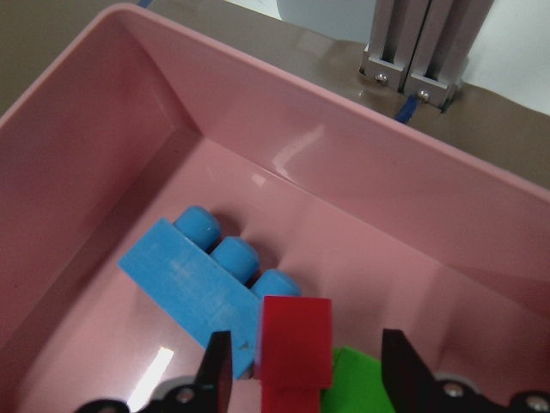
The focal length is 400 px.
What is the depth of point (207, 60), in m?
0.20
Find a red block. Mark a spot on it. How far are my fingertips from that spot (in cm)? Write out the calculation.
Where the fingertips would meet: pixel (306, 350), depth ≈ 16.0 cm
Red block: pixel (296, 343), depth ≈ 15.3 cm
Forward = object depth - fingertip depth = 15.3 - 16.0 = -0.7 cm
Right of the fingertips ≈ -0.4 cm
Down from the fingertips ≈ -0.5 cm
Distance = sqrt(forward^2 + right^2 + down^2) = sqrt((-0.7)^2 + (-0.4)^2 + (-0.5)^2) = 0.9 cm
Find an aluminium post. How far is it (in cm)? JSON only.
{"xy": [417, 42], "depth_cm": 24.6}
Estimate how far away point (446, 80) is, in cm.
25.7
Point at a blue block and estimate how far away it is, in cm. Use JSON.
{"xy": [193, 267], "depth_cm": 22.4}
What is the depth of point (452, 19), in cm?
22.0
